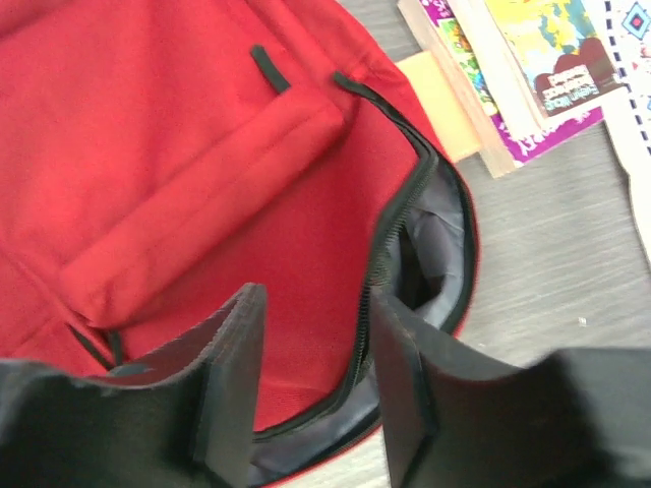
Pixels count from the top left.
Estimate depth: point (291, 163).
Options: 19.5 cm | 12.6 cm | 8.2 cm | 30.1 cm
30.1 cm
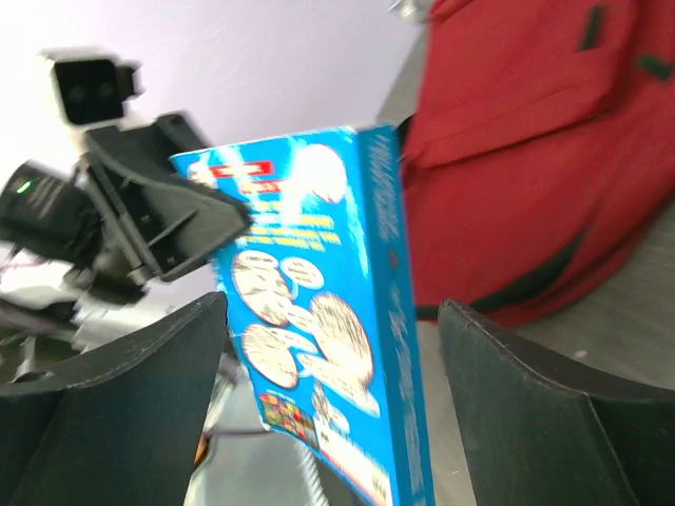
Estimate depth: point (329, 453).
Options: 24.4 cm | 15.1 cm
24.4 cm
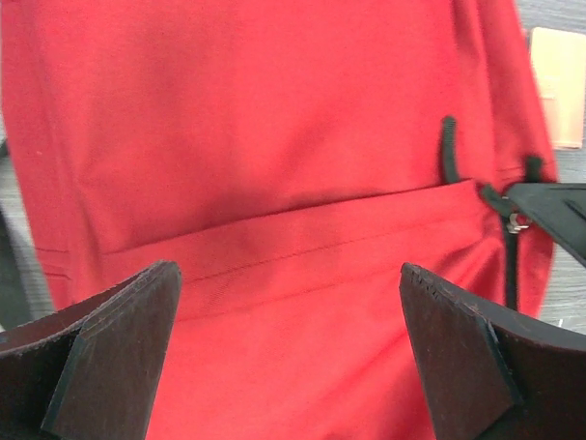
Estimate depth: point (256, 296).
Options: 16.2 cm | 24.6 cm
24.6 cm
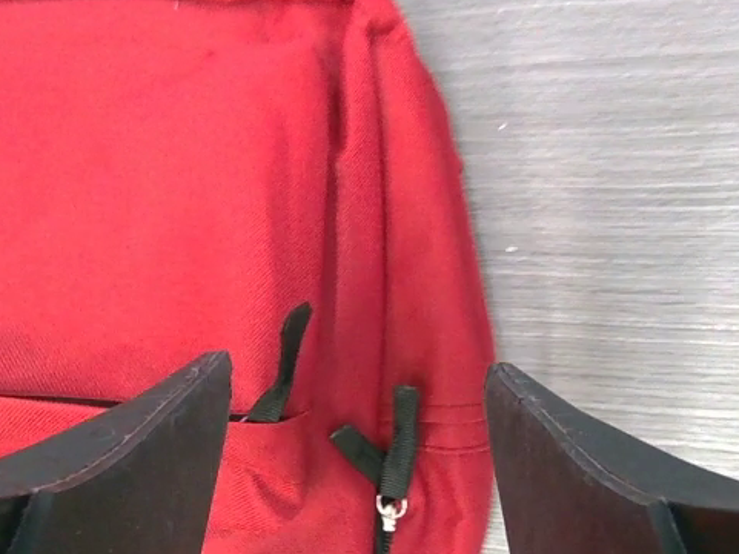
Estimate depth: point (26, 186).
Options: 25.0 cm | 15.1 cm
25.0 cm
